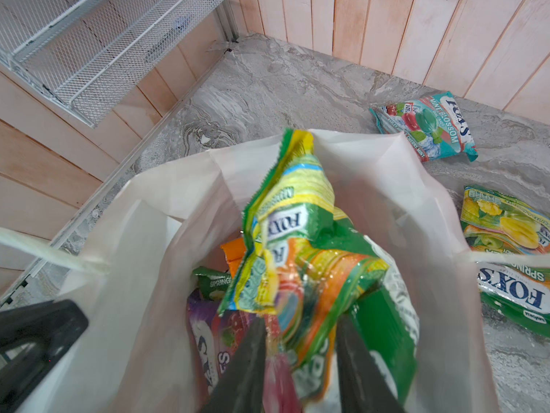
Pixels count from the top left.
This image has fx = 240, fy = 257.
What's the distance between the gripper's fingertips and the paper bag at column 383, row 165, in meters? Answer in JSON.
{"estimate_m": 0.107}
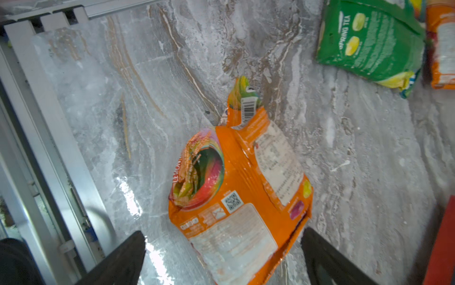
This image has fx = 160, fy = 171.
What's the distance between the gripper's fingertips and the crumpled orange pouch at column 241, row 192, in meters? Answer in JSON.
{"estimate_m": 0.032}
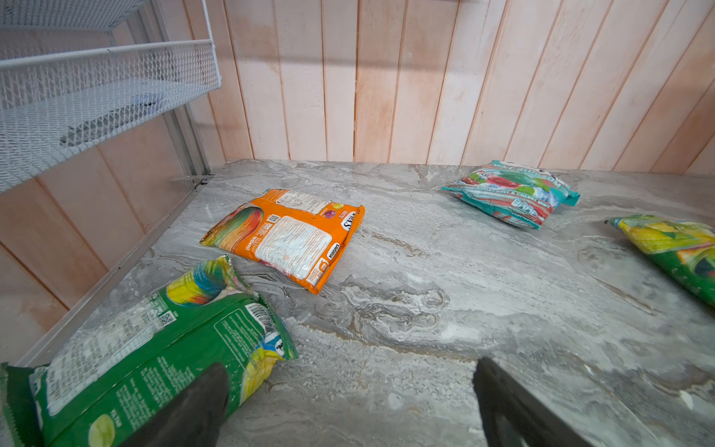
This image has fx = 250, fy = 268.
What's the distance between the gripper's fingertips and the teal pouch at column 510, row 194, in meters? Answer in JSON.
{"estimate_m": 0.341}
